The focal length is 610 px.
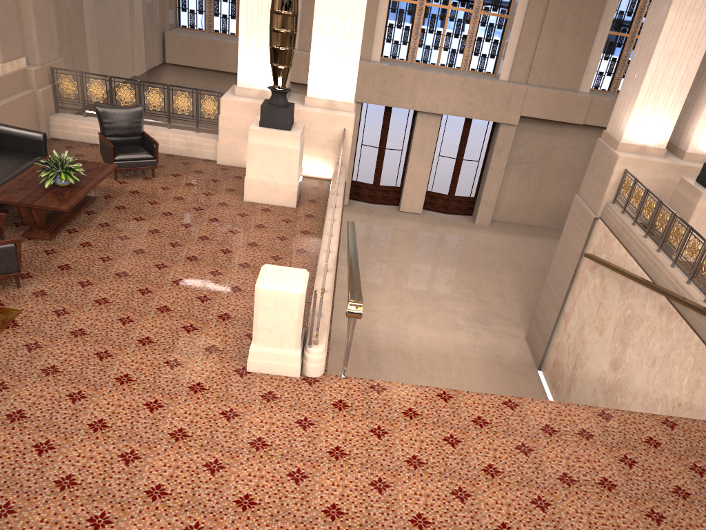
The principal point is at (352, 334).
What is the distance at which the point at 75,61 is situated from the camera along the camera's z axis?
33.5ft

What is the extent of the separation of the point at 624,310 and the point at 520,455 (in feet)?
15.0

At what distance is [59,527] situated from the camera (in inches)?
140

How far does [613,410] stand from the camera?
5.26 m

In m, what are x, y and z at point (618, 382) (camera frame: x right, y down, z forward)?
(3.59, 0.65, 8.21)

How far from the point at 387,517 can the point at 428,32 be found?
14168 mm

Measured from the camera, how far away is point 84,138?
918 centimetres

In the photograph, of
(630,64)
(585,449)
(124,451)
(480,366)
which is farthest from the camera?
(480,366)

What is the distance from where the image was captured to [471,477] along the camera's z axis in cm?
435

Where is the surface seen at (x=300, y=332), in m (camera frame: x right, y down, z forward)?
(-0.42, -0.02, 4.88)

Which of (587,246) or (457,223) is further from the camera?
(457,223)

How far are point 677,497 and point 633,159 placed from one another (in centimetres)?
619

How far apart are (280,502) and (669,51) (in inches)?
329

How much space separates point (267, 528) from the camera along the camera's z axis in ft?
12.3

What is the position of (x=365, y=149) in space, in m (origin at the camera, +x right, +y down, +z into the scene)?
(0.32, -4.93, 16.18)

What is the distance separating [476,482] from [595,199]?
6881mm

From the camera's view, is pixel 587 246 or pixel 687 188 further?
pixel 587 246

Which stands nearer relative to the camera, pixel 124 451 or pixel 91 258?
pixel 124 451

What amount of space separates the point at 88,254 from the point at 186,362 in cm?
216

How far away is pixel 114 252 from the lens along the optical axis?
6.43m

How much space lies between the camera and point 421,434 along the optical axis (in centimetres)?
467

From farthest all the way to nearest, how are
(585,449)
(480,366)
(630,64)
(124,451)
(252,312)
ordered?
(480,366) > (630,64) > (252,312) > (585,449) > (124,451)

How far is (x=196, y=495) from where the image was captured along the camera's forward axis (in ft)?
12.8
